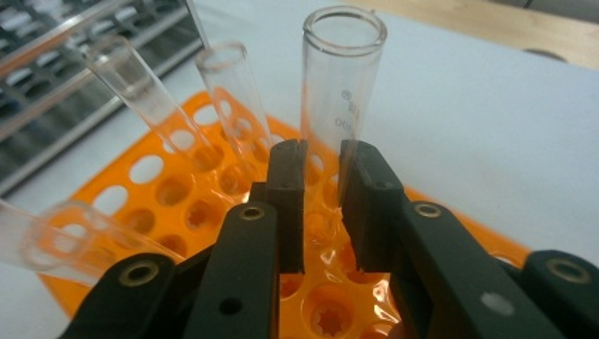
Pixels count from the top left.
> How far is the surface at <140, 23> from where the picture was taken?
24.0 cm
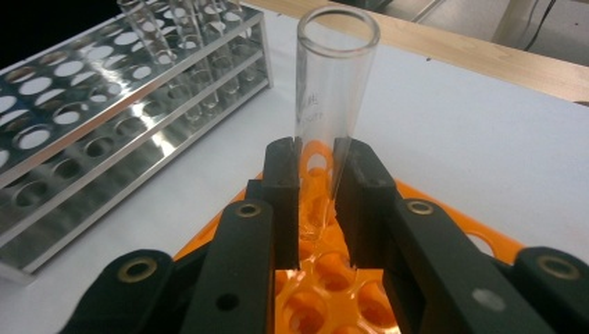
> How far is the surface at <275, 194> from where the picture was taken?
7.9 cm
